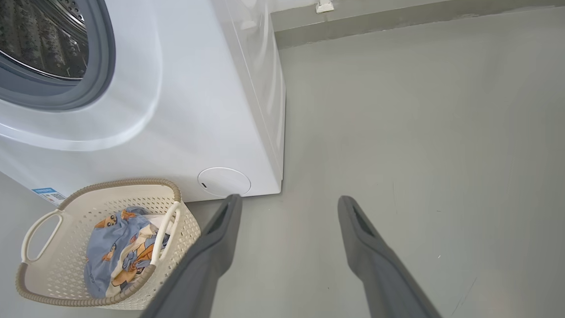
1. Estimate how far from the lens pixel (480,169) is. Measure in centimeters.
The camera is 47.8 cm from pixel (480,169).
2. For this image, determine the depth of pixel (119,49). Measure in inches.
Pixel (119,49) sits about 11.9 in away.
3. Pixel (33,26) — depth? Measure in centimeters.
43.0 cm or so.
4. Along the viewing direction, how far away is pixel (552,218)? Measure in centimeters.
The camera is 38.7 cm from pixel (552,218).
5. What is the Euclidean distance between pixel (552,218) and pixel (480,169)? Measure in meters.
Around 0.134 m.
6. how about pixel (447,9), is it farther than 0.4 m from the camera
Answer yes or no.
Yes.
